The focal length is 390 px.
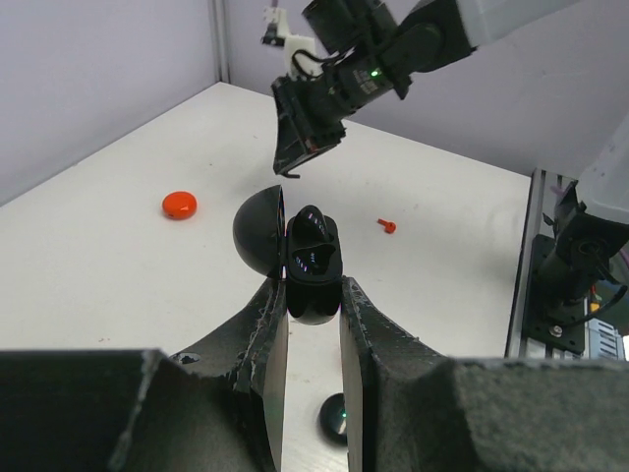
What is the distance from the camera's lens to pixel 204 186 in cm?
62.3

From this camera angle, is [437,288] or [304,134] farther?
[437,288]

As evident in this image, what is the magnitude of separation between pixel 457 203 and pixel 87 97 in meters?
0.644

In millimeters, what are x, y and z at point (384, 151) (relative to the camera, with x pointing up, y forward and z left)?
(168, 735, -133)

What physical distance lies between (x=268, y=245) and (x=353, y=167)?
1.912 ft

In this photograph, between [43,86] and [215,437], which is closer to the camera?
[215,437]

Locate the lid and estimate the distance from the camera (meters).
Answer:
[257,231], 0.130 meters

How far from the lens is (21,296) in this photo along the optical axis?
1.483 ft

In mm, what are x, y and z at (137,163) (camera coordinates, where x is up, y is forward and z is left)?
(129, 651, 302)

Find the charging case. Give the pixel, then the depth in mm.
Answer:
(313, 258), 134 mm

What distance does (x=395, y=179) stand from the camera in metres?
0.675

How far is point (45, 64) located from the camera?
1.842 feet

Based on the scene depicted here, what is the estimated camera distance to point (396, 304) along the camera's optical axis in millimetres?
487

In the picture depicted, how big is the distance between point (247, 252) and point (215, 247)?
41.6cm

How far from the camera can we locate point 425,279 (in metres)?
0.518

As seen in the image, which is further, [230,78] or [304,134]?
[230,78]

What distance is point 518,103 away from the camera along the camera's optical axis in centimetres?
68.8

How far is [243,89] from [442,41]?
61.6 centimetres

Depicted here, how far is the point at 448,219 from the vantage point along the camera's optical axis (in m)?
0.609
